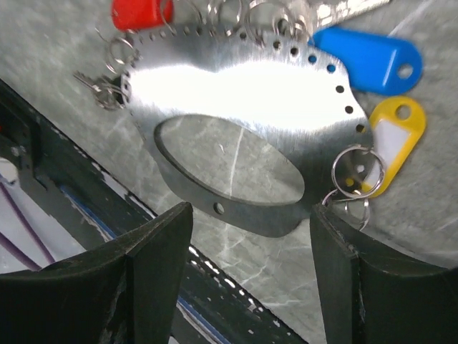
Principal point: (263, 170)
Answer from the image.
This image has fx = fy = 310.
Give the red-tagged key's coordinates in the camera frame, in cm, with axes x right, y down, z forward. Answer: (-7.7, -9.3, 18.4)
